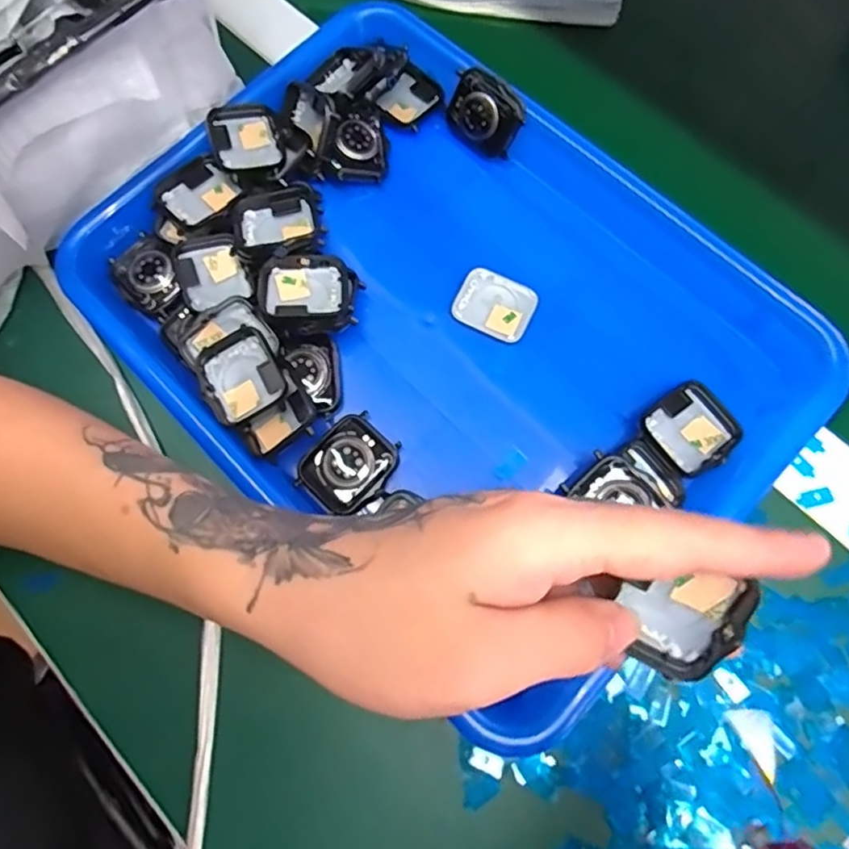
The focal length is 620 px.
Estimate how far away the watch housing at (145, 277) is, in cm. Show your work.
Opposite edges: (153, 235), (153, 318)
Physical size: about 4.4 cm
Apparent size = 318 - 235 = 83 px
Depth = focal length * physical size / apparent size = 620 * 4.4 / 83 = 32.9 cm
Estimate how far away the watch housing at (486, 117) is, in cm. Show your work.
Opposite edges: (455, 89), (523, 125)
Physical size: about 4.2 cm
Apparent size = sqrt((523 - 455)^2 + (125 - 89)^2) = 77 px
Depth = focal length * physical size / apparent size = 620 * 4.2 / 77 = 33.8 cm
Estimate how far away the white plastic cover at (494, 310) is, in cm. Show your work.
Opposite edges: (459, 288), (530, 320)
Physical size: about 4.1 cm
Apparent size = sqrt((530 - 459)^2 + (320 - 288)^2) = 78 px
Depth = focal length * physical size / apparent size = 620 * 4.1 / 78 = 32.6 cm
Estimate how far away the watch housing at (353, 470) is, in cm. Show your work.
Opposite edges: (381, 433), (317, 499)
Physical size: about 4.5 cm
Apparent size = sqrt((381 - 317)^2 + (499 - 433)^2) = 92 px
Depth = focal length * physical size / apparent size = 620 * 4.5 / 92 = 30.3 cm
